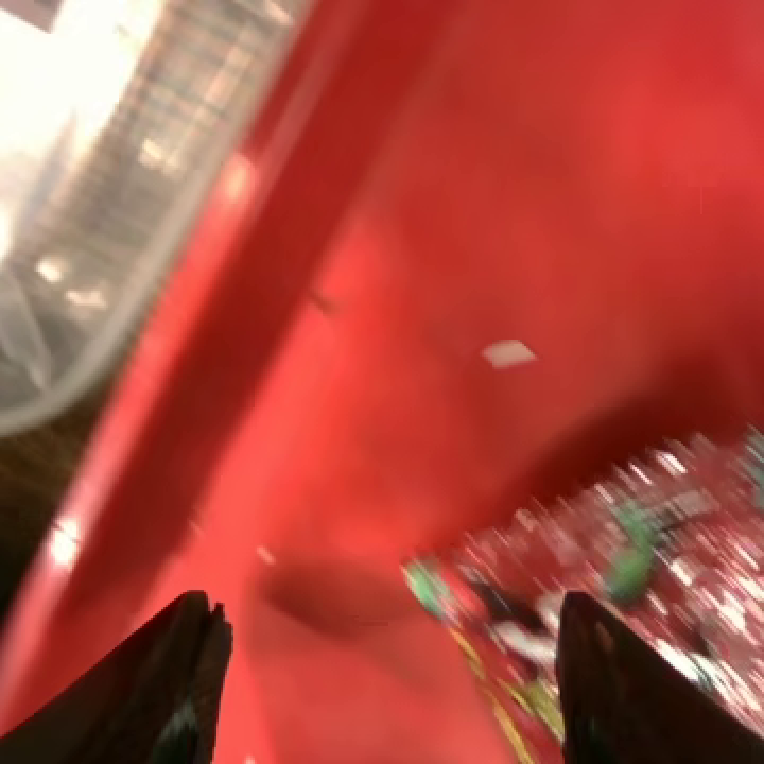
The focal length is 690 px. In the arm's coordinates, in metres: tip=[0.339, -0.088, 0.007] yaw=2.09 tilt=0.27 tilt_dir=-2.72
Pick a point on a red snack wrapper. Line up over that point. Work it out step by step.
Red snack wrapper: at (680, 540)
Going straight down, the gripper lands at: (384, 575)
Offset right in the image ≈ 0.044 m
Offset up in the image ≈ 0.010 m
Image right, in the arm's axes = (cos(yaw), sin(yaw)) = (cos(2.09), sin(2.09)) = (-0.496, 0.868)
Image up, in the arm's axes = (-sin(yaw), cos(yaw)) = (-0.868, -0.496)
Move = offset right × image right + offset up × image up = 0.044 × (-0.496, 0.868) + 0.010 × (-0.868, -0.496) = (-0.031, 0.033) m
Target = tip + move = (0.339, -0.088) + (-0.031, 0.033) = (0.308, -0.055) m
Length of the move = √((-0.031)² + 0.033²) = 0.045 m
Lined up before the move (within 0.02 m)? 0.045 ≥ 0.02, so no
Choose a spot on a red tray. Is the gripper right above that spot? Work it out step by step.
Red tray: at (529, 170)
Going straight down, the gripper lands at: (384, 575)
Offset right in the image ≈ 0.020 m
Offset up in the image ≈ 0.063 m
Image right, in the arm's axes = (cos(yaw), sin(yaw)) = (cos(2.09), sin(2.09)) = (-0.496, 0.868)
Image up, in the arm's axes = (-sin(yaw), cos(yaw)) = (-0.868, -0.496)
Move = offset right × image right + offset up × image up = 0.020 × (-0.496, 0.868) + 0.063 × (-0.868, -0.496) = (-0.065, -0.014) m
Target = tip + move = (0.339, -0.088) + (-0.065, -0.014) = (0.274, -0.102) m
Length of the move = √((-0.065)² + (-0.014)²) = 0.066 m
Lined up (within 0.02 m)? 0.066 ≥ 0.02, so no
